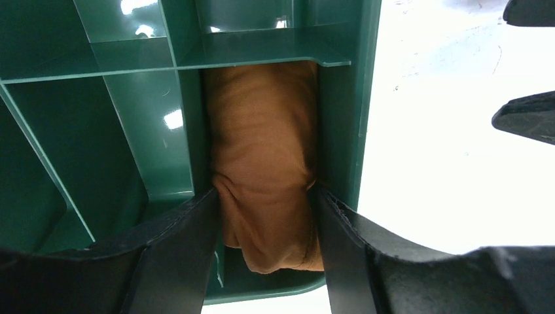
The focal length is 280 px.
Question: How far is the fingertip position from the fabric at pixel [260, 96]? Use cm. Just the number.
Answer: 5.1

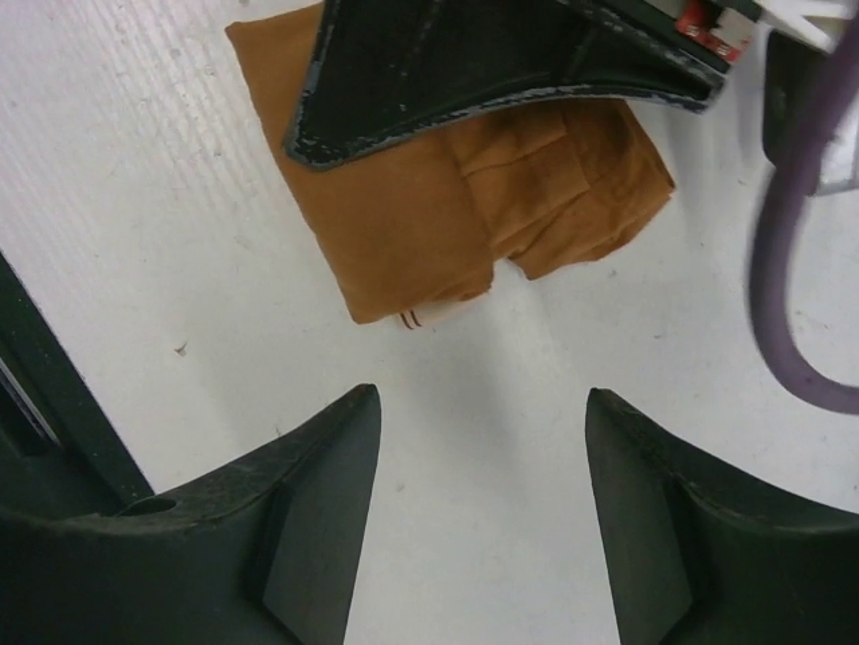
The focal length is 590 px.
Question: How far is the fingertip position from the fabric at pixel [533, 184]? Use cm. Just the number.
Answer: 8.8

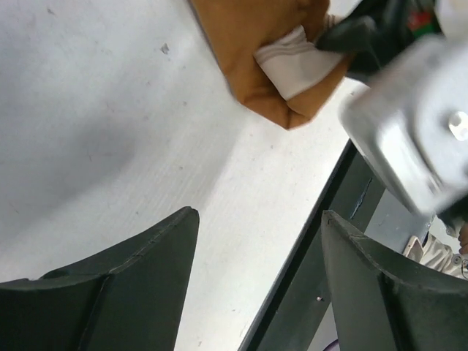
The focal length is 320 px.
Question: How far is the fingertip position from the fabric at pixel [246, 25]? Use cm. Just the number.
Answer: 11.2

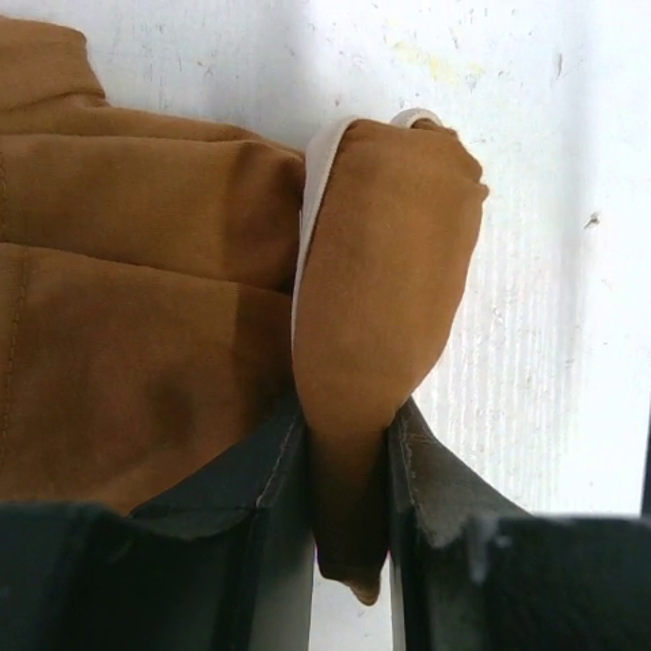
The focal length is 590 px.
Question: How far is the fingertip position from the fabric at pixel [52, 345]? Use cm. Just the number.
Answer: 6.9

